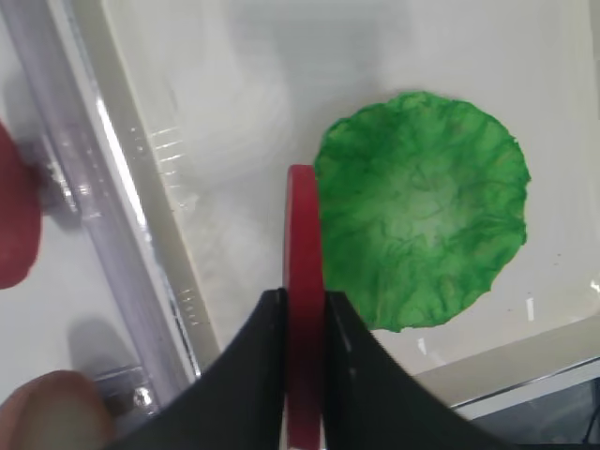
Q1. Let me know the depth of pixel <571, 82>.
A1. About 9.4 in

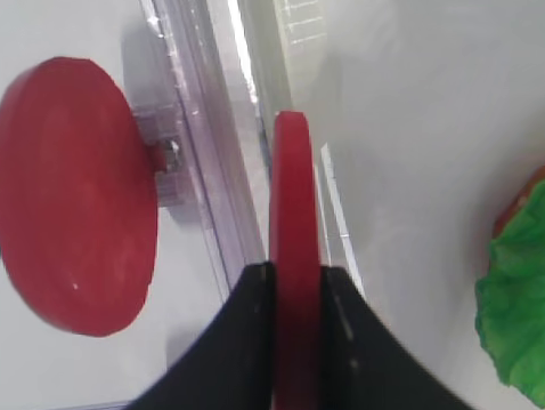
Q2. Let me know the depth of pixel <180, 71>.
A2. About 7.7 in

